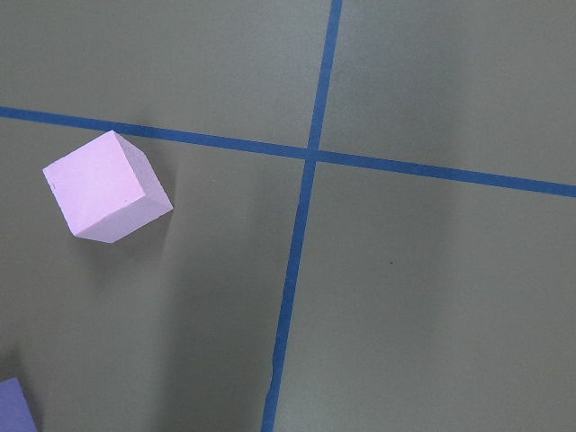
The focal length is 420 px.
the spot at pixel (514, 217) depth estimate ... 0.349 m
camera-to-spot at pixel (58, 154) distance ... 0.381 m
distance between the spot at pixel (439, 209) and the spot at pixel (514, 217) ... 0.062 m
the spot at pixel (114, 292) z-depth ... 0.360 m
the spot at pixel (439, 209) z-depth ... 0.354 m
